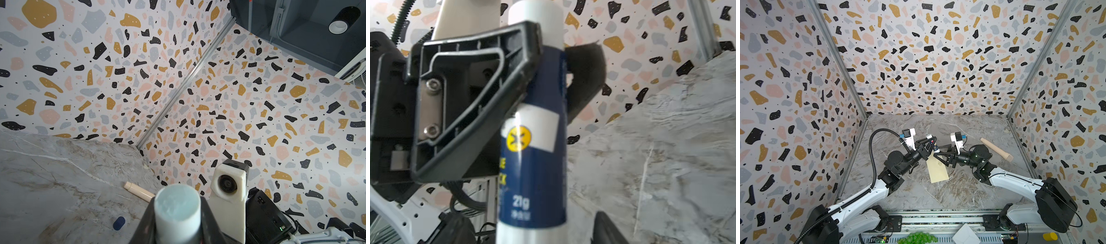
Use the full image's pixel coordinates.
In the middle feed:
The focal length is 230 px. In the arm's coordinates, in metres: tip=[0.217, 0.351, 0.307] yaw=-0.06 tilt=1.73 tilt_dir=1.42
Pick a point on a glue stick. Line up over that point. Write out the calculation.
Glue stick: at (531, 166)
Where the gripper would land: (526, 224)
Error right in the picture ~ 0.015 m
Error up in the picture ~ -0.008 m, after correcting for the viewing angle (in raw pixels, the point is above the landing spot)
Picture right, in the arm's axes = (cos(yaw), sin(yaw)) = (cos(-0.06), sin(-0.06)) = (0.998, -0.060)
Picture up, in the arm's axes = (-sin(yaw), cos(yaw)) = (0.060, 0.998)
Move = error right * picture right + error up * picture up = 0.015 * (0.998, -0.060) + (-0.008) * (0.060, 0.998) = (0.014, -0.009) m
Goal = tip + move = (0.217, 0.351) + (0.014, -0.009) = (0.231, 0.342) m
Distance to move = sqrt(0.014**2 + (-0.009)**2) = 0.017 m
Already lined up (within 0.02 m)? 0.017 < 0.02, so yes
